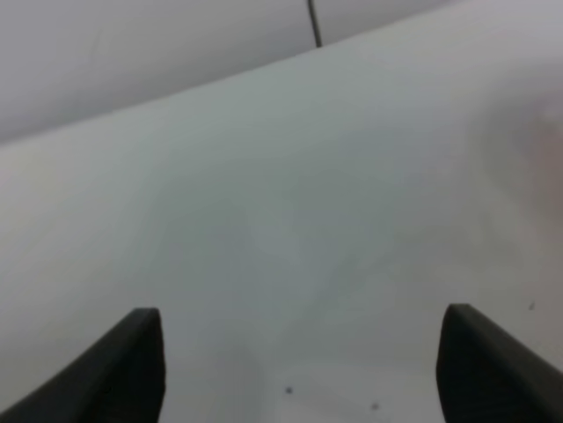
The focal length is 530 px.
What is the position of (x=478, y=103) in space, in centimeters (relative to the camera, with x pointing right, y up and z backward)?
(10.0, 5.8, -28.2)

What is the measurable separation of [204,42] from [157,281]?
0.18m

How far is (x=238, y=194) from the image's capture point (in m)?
0.28

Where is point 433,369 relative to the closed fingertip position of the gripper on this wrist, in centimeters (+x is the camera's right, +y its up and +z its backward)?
(5.3, -3.0, -8.4)

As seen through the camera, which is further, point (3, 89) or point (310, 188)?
point (3, 89)

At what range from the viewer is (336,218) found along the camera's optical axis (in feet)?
0.85

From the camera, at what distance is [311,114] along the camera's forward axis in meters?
0.30

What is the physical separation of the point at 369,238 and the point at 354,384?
69mm

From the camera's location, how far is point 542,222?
0.770 ft

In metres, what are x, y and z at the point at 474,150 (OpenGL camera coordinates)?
(0.093, 0.032, -0.265)

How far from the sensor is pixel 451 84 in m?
0.29

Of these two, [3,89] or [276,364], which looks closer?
[276,364]

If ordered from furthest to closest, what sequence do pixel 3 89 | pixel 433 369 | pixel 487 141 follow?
pixel 3 89, pixel 487 141, pixel 433 369

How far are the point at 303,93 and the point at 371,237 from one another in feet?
0.35

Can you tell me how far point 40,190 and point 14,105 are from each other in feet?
0.35

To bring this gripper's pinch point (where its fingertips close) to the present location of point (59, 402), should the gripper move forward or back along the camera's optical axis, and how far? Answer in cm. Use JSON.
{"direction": "back", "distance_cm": 4.0}

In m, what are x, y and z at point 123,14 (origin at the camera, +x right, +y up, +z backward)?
(-0.105, 0.129, -0.347)

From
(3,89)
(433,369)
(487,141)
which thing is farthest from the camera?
(3,89)

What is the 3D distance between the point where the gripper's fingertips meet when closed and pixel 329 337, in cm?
10.2

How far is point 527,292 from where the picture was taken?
21.8cm

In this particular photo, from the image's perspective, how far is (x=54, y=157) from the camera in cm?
33.3

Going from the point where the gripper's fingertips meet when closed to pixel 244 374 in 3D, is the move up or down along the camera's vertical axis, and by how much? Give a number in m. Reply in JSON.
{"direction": "down", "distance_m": 0.036}

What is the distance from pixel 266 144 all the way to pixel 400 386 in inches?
5.95

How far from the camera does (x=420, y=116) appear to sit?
285 mm

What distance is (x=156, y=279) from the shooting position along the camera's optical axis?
26.1 centimetres

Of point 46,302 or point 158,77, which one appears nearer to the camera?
point 46,302

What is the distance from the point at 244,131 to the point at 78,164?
0.339 feet
